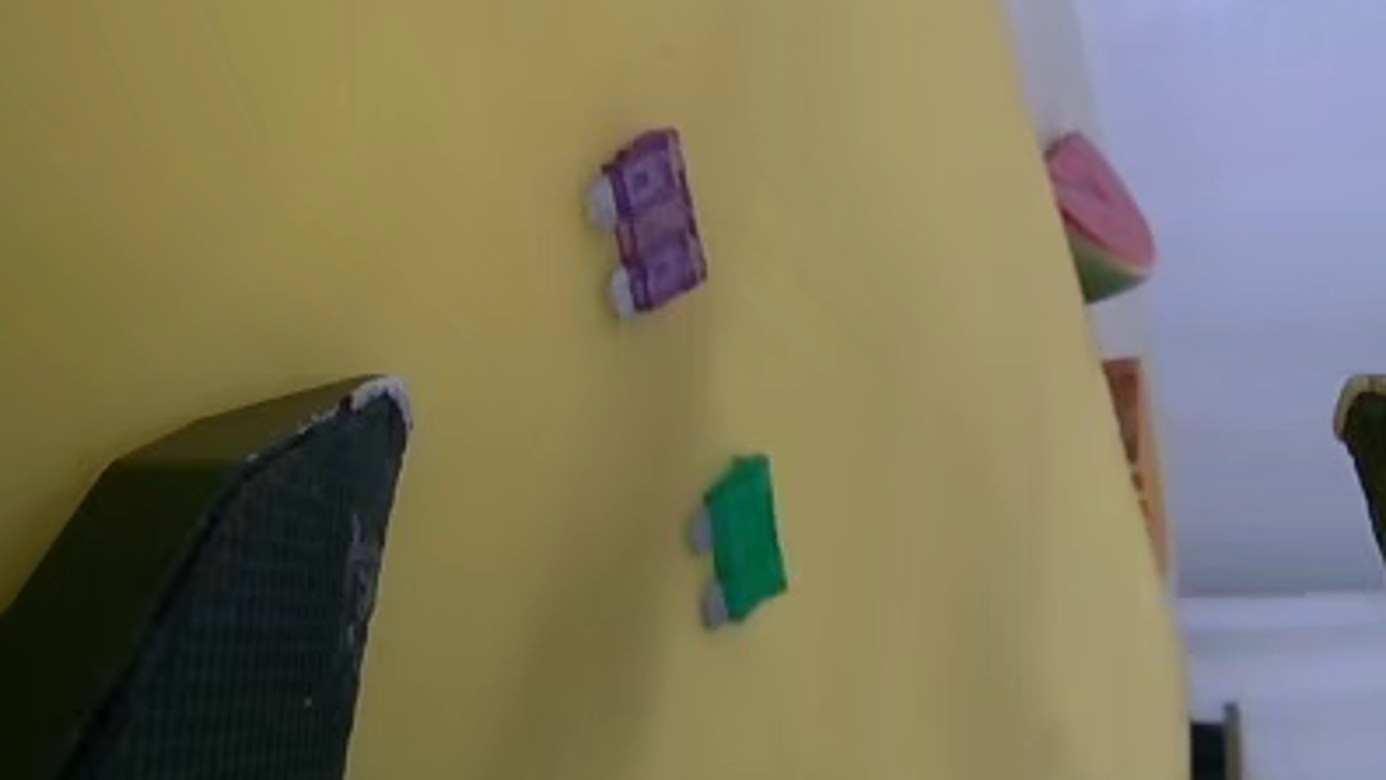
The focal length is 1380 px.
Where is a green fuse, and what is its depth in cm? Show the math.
Pixel: (733, 529)
Opposite edges: (724, 470), (747, 618)
Size in pixels = √((747 - 724)² + (618 - 470)²) = 150 px
Real size ≈ 1.9 cm
Depth = focal length · real size / size in pixels = 1380 · 1.9 / 150 = 17.5 cm
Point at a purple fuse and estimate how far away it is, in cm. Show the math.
Pixel: (642, 197)
Opposite edges: (627, 144), (662, 301)
Size in pixels = √((662 - 627)² + (301 - 144)²) = 161 px
Real size ≈ 1.8 cm
Depth = focal length · real size / size in pixels = 1380 · 1.8 / 161 = 15.4 cm
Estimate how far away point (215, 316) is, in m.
0.092
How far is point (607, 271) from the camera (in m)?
0.151
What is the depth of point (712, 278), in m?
0.179
